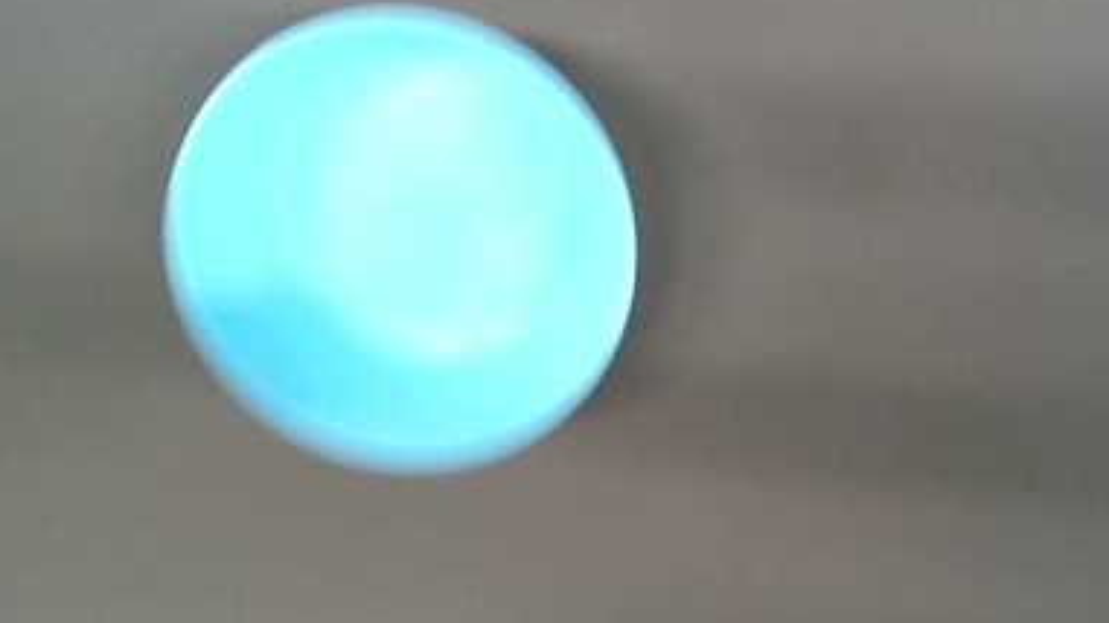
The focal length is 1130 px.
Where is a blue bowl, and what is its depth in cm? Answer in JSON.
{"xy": [400, 222], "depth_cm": 32.4}
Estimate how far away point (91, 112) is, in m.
0.319
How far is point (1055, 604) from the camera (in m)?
0.368
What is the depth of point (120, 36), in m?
0.313
